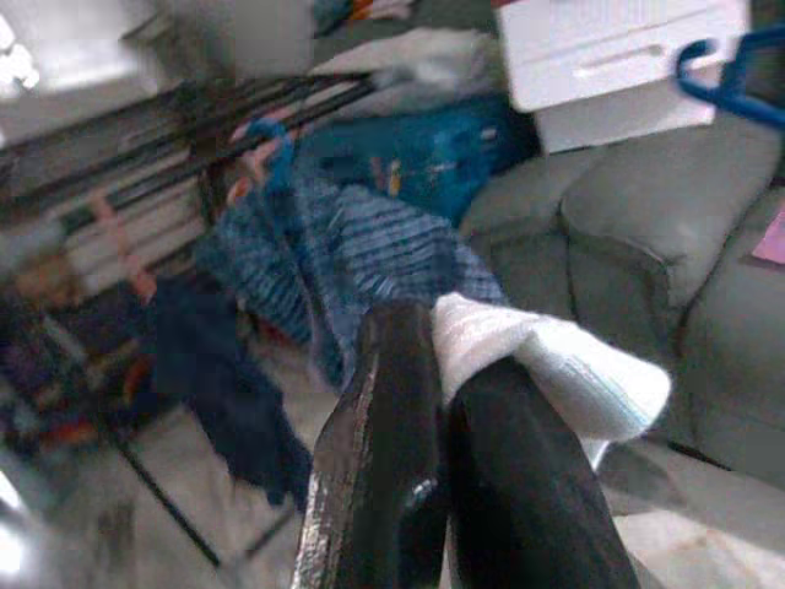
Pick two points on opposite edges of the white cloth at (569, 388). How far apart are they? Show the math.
Real span ≈ 3.3 cm
Edge pixels: (434, 329), (651, 425)
Apparent span = √((651 − 434)² + (425 − 329)²) = 237 px
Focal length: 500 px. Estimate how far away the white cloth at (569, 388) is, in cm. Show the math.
Depth = focal length × real span ÷ apparent span = 500 × 3.3 ÷ 237 = 7.0 cm
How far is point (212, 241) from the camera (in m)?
0.607
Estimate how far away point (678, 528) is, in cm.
79.8
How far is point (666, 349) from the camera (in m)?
0.738
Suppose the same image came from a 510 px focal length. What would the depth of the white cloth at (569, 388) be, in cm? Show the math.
Depth = focal length × real span ÷ apparent span = 510 × 3.3 ÷ 237 = 7.1 cm
